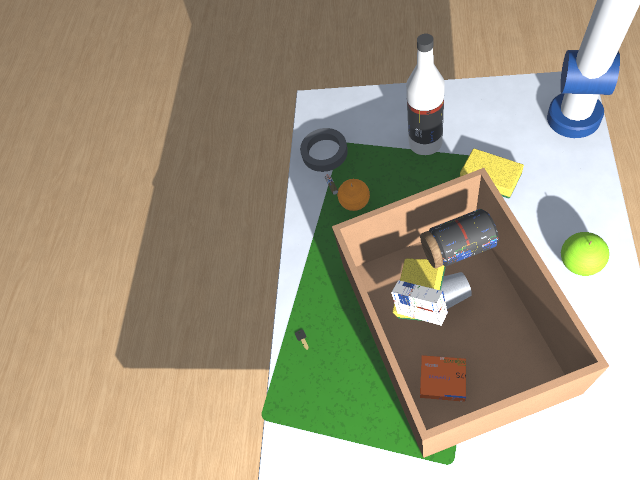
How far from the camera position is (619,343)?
103.3 centimetres

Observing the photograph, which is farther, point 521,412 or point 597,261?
point 597,261

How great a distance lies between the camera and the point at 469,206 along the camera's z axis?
113.7cm

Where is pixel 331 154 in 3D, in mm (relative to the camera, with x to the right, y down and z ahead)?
(27, -199, 1341)

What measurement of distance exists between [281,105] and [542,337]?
1.655m

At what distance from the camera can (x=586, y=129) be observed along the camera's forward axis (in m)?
1.224

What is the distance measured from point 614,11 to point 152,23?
7.809 ft

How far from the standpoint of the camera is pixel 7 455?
1882 millimetres

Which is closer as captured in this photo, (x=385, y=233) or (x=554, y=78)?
(x=385, y=233)

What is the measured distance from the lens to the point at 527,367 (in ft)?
3.399

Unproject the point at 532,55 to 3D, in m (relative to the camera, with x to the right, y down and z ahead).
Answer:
(0.861, -0.747, 2.329)

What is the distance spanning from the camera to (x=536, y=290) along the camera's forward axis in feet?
3.278

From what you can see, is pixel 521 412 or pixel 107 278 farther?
pixel 107 278

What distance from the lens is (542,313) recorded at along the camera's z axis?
1013 mm

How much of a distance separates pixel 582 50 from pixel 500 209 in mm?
352

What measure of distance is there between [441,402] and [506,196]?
17.93 inches

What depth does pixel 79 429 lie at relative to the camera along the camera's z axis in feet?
6.181
